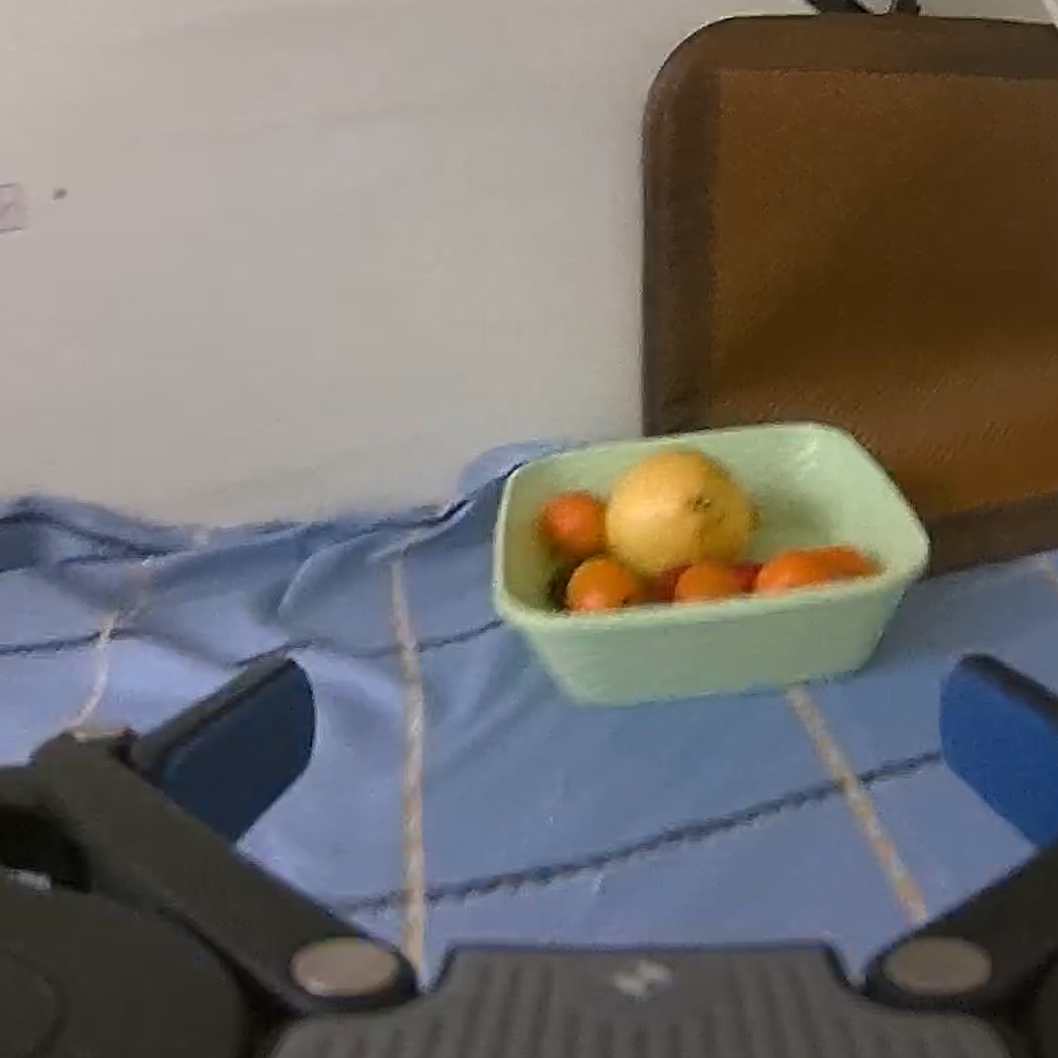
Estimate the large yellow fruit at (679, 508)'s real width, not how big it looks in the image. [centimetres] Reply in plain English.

The width of the large yellow fruit at (679, 508) is 6 cm.

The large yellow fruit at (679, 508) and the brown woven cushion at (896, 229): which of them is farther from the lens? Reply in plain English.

Between the large yellow fruit at (679, 508) and the brown woven cushion at (896, 229), the more distant from the lens is the brown woven cushion.

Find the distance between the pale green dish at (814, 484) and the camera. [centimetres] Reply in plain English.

The estimated depth of the pale green dish at (814, 484) from the camera is 50 cm.

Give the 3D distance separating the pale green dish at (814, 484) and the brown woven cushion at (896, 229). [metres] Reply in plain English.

The vector from the pale green dish at (814, 484) to the brown woven cushion at (896, 229) has a length of 0.16 m.

